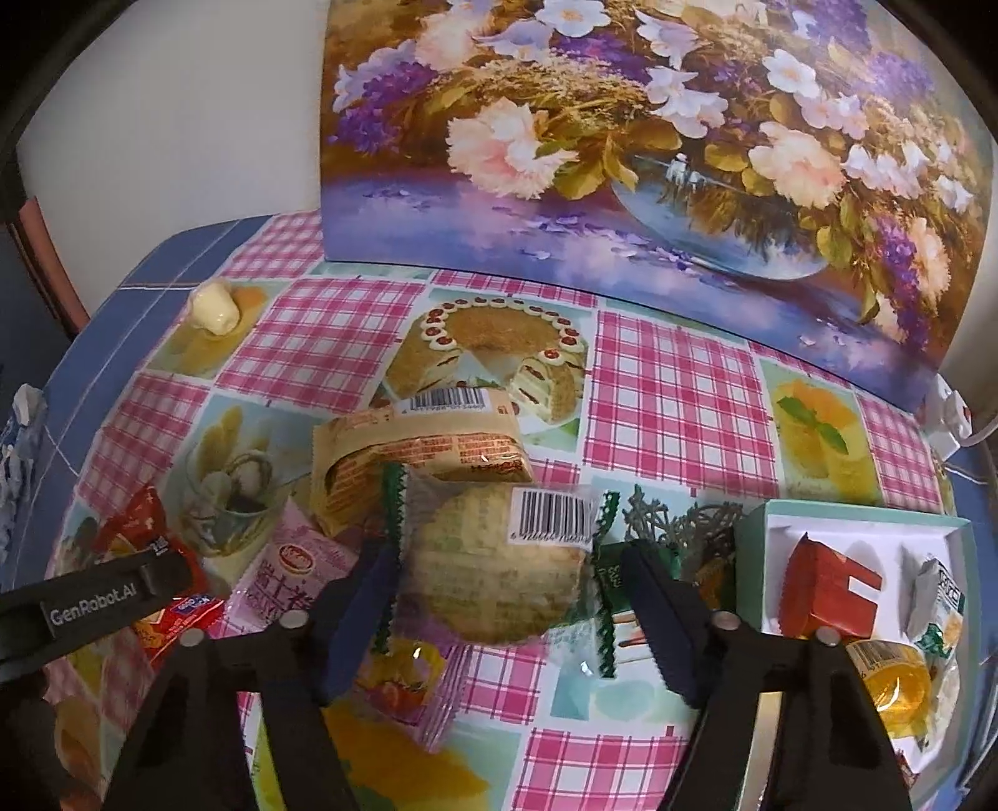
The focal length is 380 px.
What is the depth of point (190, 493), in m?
0.17
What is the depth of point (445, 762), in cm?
11.4
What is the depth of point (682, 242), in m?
0.21
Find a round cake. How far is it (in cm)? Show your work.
Location: (546, 344)
Edges: (404, 339), (584, 369)
Size in the image = sqrt((584 - 404)**2 + (369 - 339)**2) = 182 px
Actual size ~ 11.2 cm
Distance from the camera = focal length * actual size / size in the image = 380 * 11.2 / 182 = 23.4 cm
